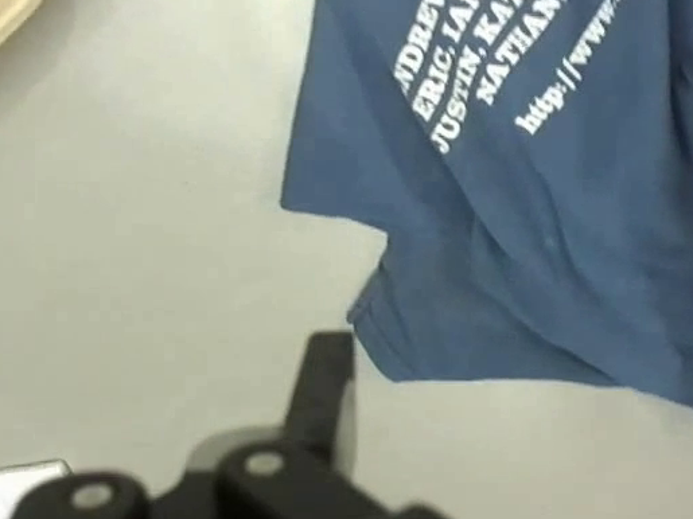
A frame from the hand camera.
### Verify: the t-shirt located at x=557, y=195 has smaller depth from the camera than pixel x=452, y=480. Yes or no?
yes

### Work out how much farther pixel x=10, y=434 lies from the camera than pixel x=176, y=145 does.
125 millimetres

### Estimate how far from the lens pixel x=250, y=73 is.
492 millimetres

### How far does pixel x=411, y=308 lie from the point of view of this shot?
541 millimetres

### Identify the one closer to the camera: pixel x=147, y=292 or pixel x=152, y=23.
pixel x=152, y=23

